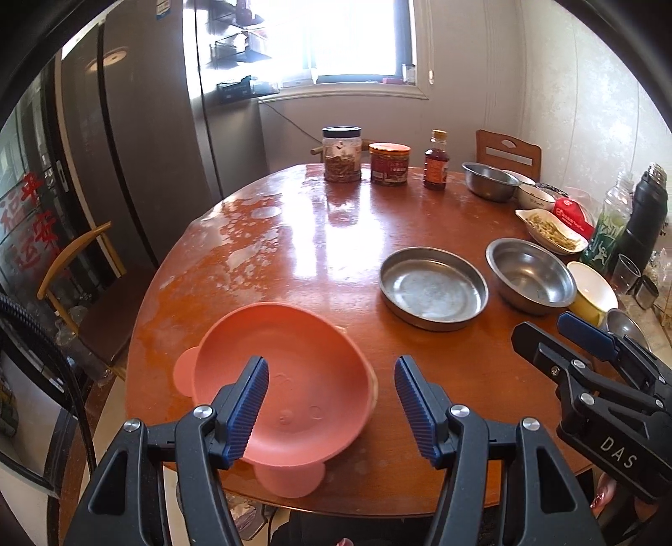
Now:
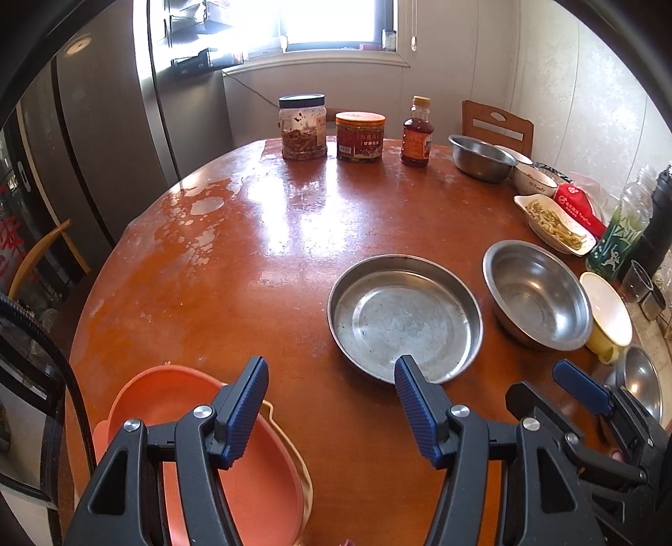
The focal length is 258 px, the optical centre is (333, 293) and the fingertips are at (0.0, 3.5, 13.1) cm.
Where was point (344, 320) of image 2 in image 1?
[387, 289]
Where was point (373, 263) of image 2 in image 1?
[405, 253]
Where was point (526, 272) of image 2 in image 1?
[521, 261]
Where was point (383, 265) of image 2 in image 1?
[413, 255]
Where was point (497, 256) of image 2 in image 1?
[498, 249]
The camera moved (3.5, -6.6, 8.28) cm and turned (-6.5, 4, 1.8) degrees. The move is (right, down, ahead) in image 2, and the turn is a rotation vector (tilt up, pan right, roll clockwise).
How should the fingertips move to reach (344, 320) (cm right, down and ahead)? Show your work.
Same point in image 1: (387, 289)
Lens distortion: small
Without the rotation = (387, 289) rotated by (6.5, -4, -1.8) degrees = (368, 258)
Shift in y = 258 − 320 = -62 px
Pixels from centre = 258 − 293 = -35 px
Depth = (focal length × move down − pixels from centre × move ahead) ÷ shift = (258 × (-6.6) − (-35) × 8.28) ÷ (-62) = (-1702.8 − (-289.8)) ÷ (-62) = -1413 ÷ (-62) = 22.8 cm
Right of the camera = (x − centre x) × depth ÷ focal length = (344 − 333) × 22.8 ÷ 258 = 1.0 cm
Down from the camera = (y − centre y) × depth ÷ focal length = (320 − 293) × 22.8 ÷ 258 = 2.4 cm
From the fingertips = (right, down, depth) − fingertips = (1.0, 2.4, 22.8) − (0.0, 3.5, 13.1) = (1.0, -1.1, 9.7) cm
Would closing now pinch that exact spot? no
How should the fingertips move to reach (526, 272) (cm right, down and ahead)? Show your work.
Same point in image 1: (521, 261)
Lens distortion: too large to triangulate
Depth ≈ 24.3 cm
Right of the camera ≈ 22.8 cm
Down from the camera ≈ -2.5 cm
From the fingertips = (right, down, depth) − fingertips = (22.8, -2.5, 24.3) − (0.0, 3.5, 13.1) = (22.8, -6.0, 11.2) cm
Would closing now pinch that exact spot? no
